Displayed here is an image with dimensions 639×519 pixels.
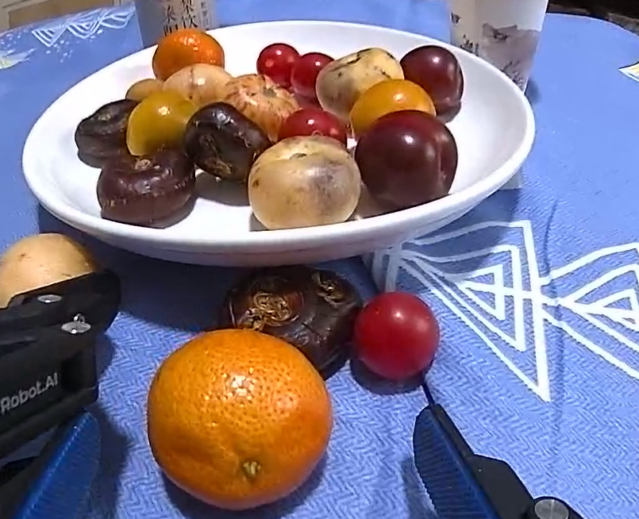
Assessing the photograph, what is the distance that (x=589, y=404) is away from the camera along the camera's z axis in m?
0.143

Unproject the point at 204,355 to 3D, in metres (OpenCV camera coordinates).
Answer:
(-0.027, 0.023, 0.113)

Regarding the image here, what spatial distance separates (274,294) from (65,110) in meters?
0.185

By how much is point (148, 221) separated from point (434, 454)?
13.8cm

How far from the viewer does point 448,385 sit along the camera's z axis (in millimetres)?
149

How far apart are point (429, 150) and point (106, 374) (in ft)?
0.457

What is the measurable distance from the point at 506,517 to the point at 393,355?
0.075 meters

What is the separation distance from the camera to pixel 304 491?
12.8cm

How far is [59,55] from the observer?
0.422 m

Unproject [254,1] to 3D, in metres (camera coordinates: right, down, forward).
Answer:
(-0.062, -0.278, 0.469)

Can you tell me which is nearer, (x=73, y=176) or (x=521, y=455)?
(x=521, y=455)

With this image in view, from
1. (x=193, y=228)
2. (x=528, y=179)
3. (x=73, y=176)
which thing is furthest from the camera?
(x=528, y=179)

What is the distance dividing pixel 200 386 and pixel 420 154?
113mm

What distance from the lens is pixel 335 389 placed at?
15.3 centimetres

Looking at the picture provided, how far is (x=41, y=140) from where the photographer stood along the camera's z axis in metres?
0.215

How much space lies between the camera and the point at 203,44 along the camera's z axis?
271 millimetres

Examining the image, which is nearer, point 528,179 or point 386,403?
point 386,403

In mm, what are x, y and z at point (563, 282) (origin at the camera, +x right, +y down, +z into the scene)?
(102, 8, 184)

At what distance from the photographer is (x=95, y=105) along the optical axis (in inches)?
10.40

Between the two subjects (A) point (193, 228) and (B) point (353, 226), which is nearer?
(B) point (353, 226)

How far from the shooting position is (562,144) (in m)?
0.266

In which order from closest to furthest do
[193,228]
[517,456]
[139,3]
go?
[517,456], [193,228], [139,3]

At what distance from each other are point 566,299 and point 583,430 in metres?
0.058
